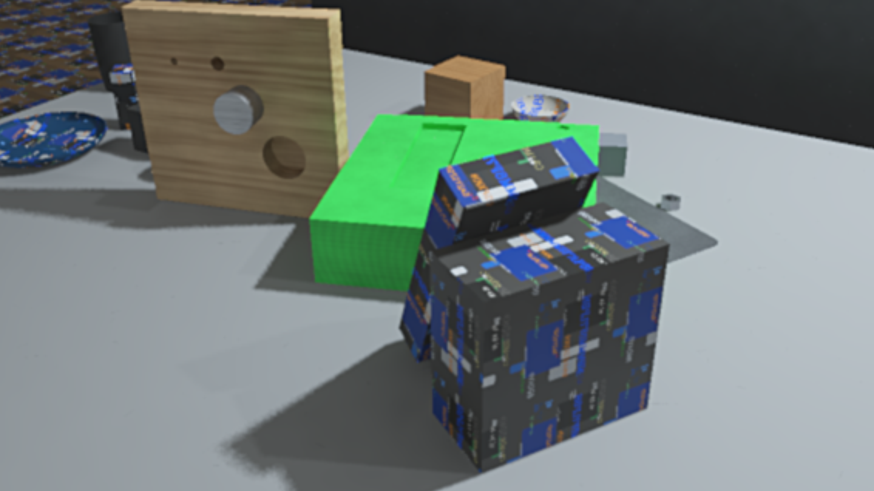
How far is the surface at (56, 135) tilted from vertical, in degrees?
88 deg.
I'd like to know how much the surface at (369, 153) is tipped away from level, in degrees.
0 deg.
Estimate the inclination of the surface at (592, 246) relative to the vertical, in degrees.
90 deg.
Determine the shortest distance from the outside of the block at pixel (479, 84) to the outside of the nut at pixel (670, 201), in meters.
0.22 m.
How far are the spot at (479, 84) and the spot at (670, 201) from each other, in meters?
0.24 m.
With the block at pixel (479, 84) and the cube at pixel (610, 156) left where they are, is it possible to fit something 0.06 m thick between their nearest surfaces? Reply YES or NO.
YES.
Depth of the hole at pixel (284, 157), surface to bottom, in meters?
0.02 m.
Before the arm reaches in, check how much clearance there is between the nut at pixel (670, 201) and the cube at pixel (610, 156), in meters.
0.06 m.
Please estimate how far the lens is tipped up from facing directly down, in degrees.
60 deg.
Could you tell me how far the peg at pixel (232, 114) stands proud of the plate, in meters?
0.02 m.
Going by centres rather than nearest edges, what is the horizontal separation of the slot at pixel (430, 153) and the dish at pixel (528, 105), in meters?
0.24 m.
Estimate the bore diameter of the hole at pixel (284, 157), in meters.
0.04 m.
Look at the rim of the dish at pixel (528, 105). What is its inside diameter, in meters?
0.06 m.
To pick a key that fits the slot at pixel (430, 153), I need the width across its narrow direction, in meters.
0.04 m.
